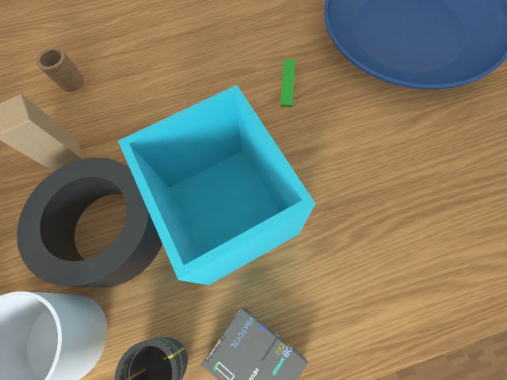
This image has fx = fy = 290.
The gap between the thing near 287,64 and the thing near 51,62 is 24.8 cm.
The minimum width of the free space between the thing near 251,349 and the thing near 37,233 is 9.7 cm.
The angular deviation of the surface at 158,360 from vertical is 90 deg.
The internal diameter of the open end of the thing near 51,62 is 2.4 cm.
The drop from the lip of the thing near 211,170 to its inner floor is 9.5 cm.
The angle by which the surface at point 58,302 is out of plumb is 2 deg.
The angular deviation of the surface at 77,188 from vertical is 0 deg.
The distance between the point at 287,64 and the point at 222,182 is 17.3 cm.
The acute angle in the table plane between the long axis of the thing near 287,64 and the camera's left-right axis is 84 deg.
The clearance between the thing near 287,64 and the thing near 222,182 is 6.6 cm.
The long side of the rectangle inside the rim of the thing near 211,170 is 10.0 cm.
